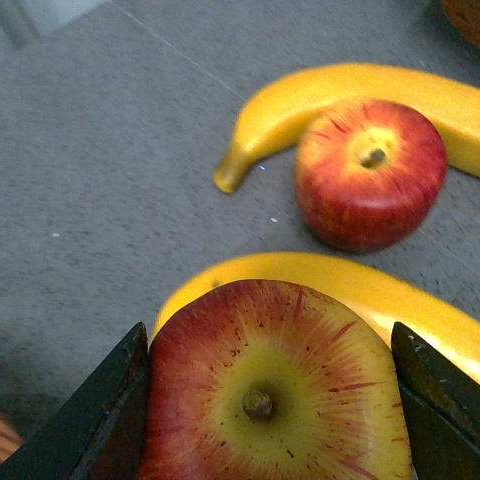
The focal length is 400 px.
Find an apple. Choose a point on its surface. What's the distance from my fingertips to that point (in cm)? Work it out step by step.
Where the fingertips would meet: pixel (261, 330), depth ≈ 10.2 cm
Apple: pixel (273, 384), depth ≈ 8.3 cm
Ahead = object depth - fingertip depth = 8.3 - 10.2 = -1.9 cm
Right of the fingertips ≈ 0.1 cm
Down from the fingertips ≈ 0.8 cm
Straight-line distance = sqrt(ahead^2 + right^2 + down^2) = sqrt((-1.9)^2 + 0.1^2 + 0.8^2) = 2.1 cm
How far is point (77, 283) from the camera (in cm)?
23.1
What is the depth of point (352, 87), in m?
0.228
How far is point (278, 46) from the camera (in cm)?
30.9
